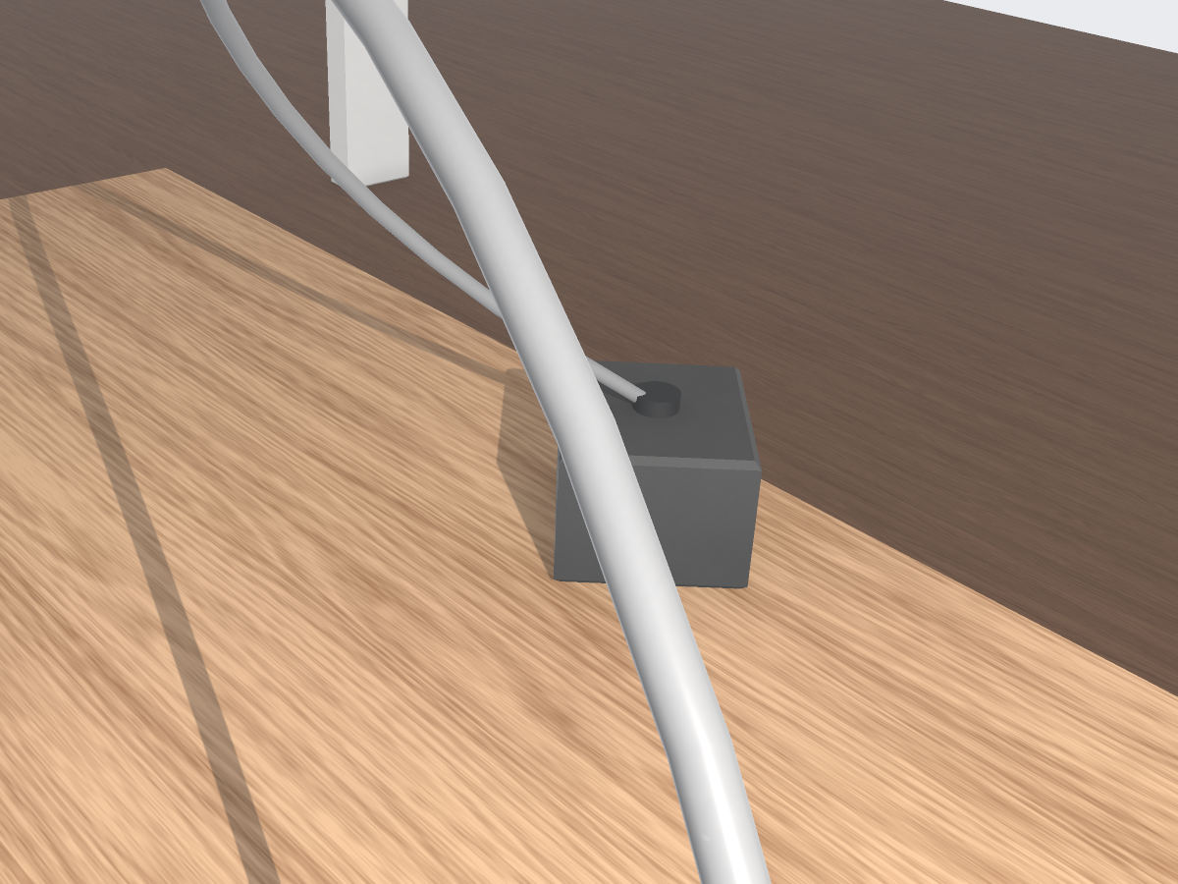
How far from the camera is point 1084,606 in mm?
1773

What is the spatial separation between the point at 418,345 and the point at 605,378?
0.159 meters

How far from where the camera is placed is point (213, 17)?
27.3 cm

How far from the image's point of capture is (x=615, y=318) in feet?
8.093

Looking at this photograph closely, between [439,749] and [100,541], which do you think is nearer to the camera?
[439,749]

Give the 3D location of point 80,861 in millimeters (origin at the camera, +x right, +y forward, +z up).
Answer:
(-110, 318, -91)

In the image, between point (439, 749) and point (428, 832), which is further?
point (439, 749)

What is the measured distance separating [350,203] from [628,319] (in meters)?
0.741

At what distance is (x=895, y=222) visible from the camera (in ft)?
9.747

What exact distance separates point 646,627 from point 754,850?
16 millimetres

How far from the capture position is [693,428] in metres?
0.419

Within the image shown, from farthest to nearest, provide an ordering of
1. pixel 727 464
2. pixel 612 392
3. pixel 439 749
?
pixel 612 392 > pixel 727 464 > pixel 439 749

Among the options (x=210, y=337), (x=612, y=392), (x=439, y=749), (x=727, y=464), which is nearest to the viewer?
(x=439, y=749)

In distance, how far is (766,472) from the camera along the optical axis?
202.4cm

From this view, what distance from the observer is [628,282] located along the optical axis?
261.3 cm

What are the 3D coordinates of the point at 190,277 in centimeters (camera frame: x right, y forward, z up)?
(-16.5, 60.7, 6.8)

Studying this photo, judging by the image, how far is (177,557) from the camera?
0.424 meters

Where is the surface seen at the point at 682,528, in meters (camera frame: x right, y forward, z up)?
(0.026, 0.413, -0.024)

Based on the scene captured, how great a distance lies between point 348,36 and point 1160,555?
5.859 ft

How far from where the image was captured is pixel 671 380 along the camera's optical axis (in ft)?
1.465

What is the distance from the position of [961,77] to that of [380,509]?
154.39 inches

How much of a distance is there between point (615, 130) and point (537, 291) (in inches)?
134.46
